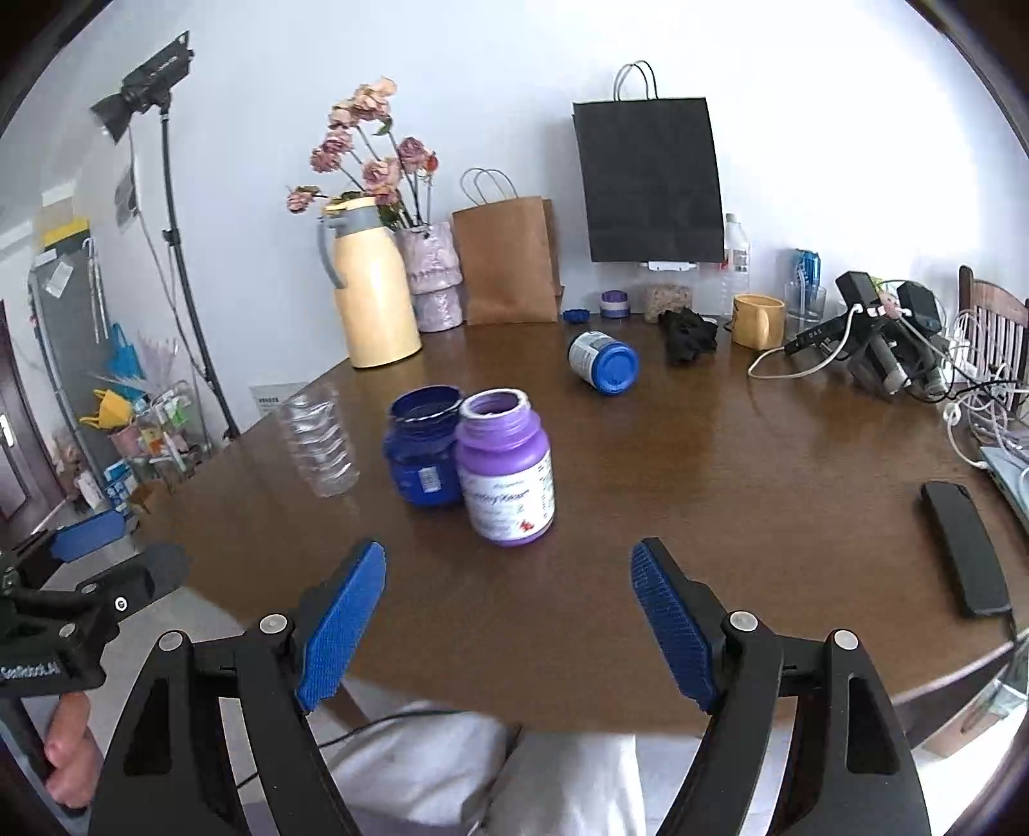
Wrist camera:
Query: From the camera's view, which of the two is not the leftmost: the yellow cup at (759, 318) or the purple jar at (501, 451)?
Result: the yellow cup
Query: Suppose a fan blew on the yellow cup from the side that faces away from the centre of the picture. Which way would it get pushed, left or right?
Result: left
